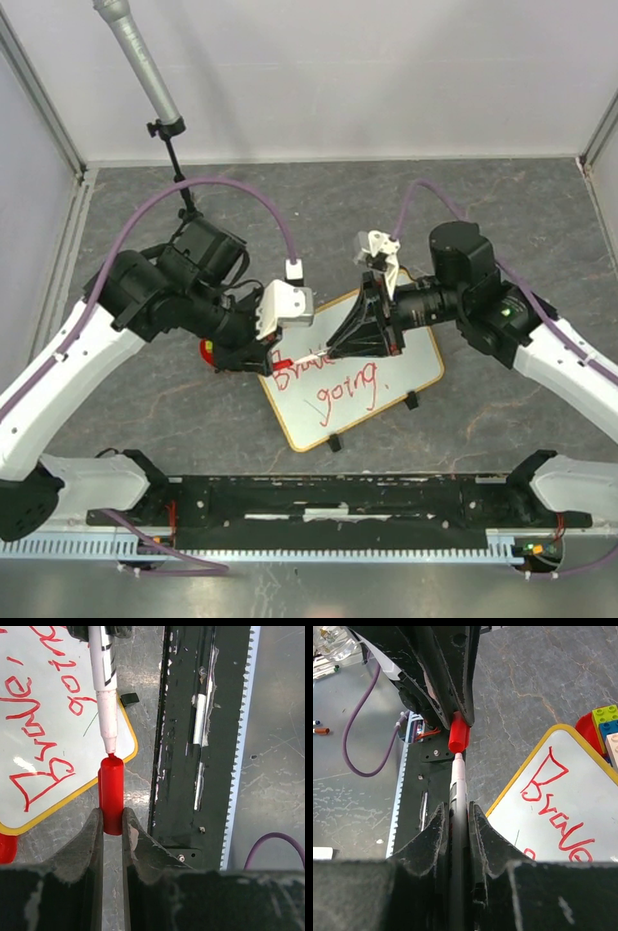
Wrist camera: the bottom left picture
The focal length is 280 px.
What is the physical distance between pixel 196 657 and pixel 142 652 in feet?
0.25

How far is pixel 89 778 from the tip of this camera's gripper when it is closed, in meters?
0.15

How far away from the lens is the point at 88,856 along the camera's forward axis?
3.23 inches

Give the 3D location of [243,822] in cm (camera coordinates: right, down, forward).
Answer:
(13.9, 6.8, 44.6)

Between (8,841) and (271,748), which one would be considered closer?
(8,841)

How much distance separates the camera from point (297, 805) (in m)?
0.47

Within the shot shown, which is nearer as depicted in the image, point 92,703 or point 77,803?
point 92,703

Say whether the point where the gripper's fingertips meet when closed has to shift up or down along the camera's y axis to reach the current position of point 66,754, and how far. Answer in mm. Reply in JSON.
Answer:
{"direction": "up", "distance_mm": 43}

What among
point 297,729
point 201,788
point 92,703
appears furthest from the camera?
point 297,729

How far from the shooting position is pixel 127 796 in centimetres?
39.5

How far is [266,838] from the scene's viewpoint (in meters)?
0.46

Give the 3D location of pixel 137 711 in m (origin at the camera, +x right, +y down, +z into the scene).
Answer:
(-0.022, -0.091, 0.379)

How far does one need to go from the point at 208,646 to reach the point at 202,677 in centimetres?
4.2

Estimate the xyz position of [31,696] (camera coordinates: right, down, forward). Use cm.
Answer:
(-11.4, -7.7, 24.5)

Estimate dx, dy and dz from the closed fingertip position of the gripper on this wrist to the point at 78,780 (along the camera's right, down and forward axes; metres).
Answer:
(-0.054, -0.017, 0.127)

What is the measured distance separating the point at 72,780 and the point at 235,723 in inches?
10.32

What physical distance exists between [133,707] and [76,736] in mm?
121

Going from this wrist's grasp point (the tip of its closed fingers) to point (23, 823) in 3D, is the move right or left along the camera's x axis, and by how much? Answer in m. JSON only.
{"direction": "left", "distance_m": 0.088}

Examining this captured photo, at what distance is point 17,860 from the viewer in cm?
36.6

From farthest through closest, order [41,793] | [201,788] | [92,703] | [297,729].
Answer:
[297,729] → [201,788] → [92,703] → [41,793]

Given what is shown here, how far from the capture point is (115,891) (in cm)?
4.4

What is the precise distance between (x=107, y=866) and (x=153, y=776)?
0.33m

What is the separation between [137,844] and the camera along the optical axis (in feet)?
0.31

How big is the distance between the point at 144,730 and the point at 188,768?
8.5 cm

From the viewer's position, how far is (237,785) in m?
0.43

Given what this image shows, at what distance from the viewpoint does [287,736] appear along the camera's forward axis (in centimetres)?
44.1

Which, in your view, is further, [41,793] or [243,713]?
[243,713]
